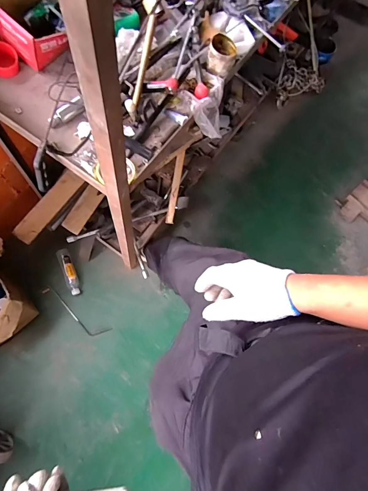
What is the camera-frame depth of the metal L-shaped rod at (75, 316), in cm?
133.2
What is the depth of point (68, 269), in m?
1.329
